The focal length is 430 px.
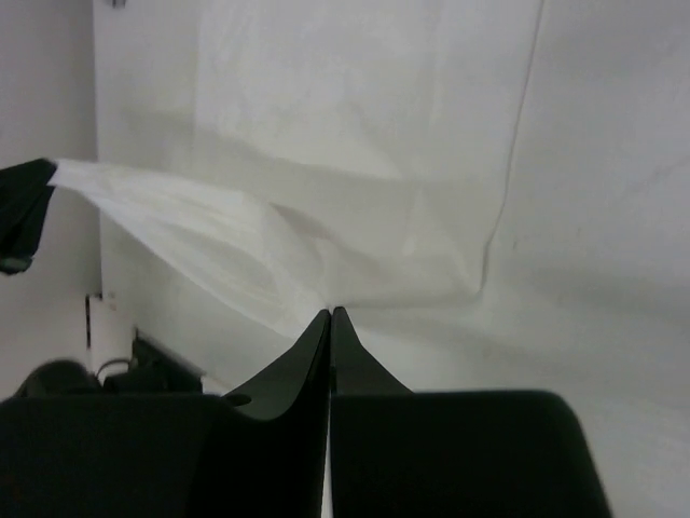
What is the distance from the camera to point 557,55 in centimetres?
19.1

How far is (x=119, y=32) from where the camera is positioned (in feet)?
1.807

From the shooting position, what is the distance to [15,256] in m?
0.339

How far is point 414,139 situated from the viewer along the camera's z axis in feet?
0.813

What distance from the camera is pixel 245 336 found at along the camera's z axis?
39.3 centimetres

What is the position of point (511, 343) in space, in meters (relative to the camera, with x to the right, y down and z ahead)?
(0.085, 0.042, 0.218)

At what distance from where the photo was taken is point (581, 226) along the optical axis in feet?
0.625

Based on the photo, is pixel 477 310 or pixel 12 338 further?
pixel 12 338

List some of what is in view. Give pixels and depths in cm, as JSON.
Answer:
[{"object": "shirt", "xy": [323, 139], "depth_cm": 30.0}]

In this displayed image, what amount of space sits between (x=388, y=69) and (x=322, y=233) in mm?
117

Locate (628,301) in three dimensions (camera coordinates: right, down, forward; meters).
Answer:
(0.121, 0.017, 0.180)

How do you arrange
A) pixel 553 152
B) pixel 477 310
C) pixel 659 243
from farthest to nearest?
pixel 477 310 → pixel 553 152 → pixel 659 243

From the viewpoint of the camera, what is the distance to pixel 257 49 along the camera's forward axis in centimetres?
34.6

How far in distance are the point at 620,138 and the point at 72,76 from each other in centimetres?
76.2

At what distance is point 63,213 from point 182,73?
38.9 cm

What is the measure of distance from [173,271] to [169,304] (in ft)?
0.140

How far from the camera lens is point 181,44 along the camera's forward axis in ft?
1.426

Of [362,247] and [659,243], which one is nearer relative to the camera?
[659,243]
